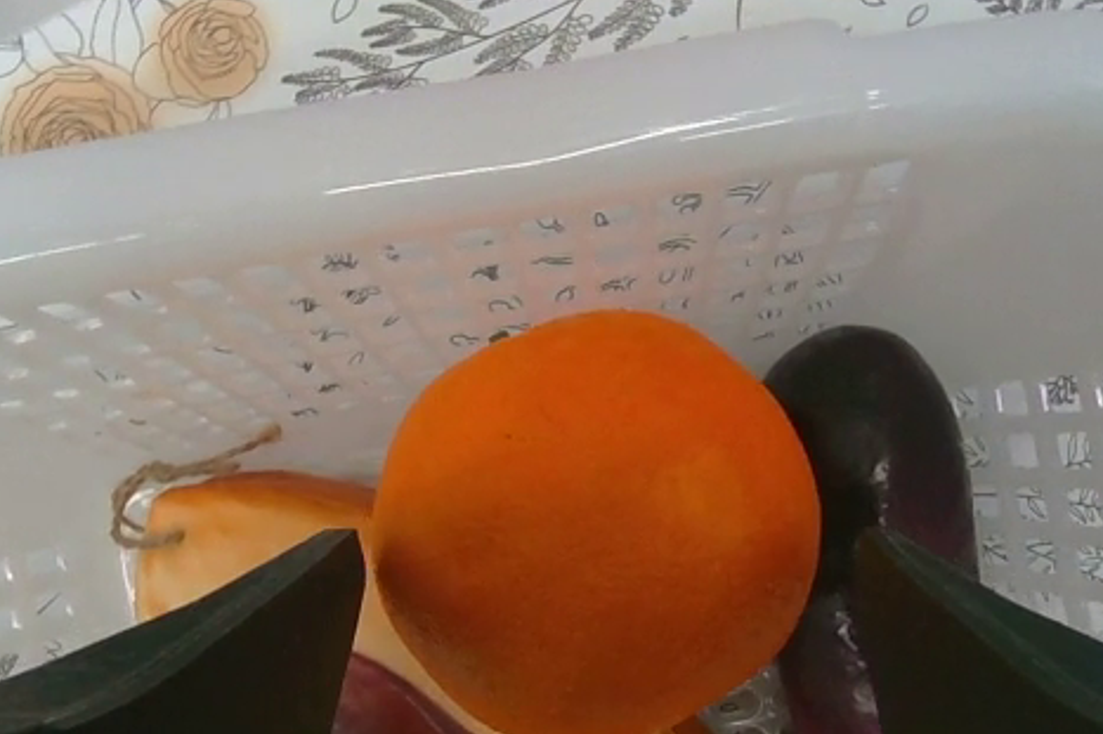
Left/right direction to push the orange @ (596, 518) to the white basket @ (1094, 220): right.
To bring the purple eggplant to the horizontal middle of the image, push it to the left.
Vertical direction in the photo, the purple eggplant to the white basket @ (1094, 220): up.
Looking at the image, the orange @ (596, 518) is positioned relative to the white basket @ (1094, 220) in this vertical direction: down.
